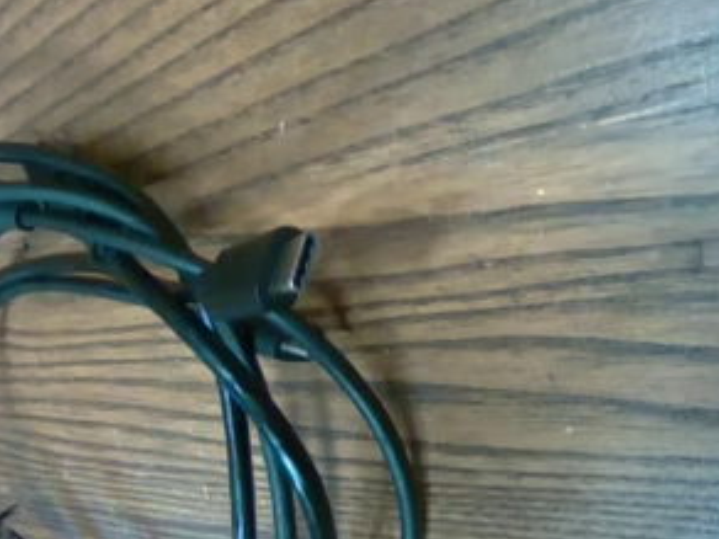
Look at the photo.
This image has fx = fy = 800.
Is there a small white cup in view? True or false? False
